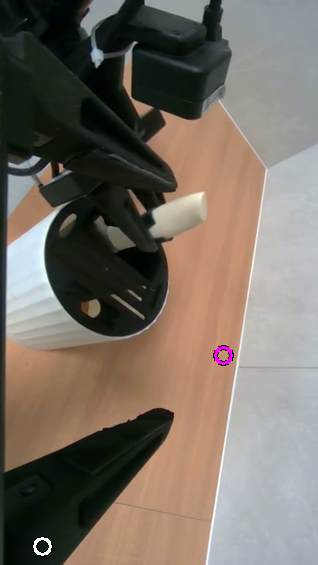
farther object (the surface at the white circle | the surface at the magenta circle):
The surface at the magenta circle.
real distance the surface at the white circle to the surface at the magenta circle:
69 centimetres.
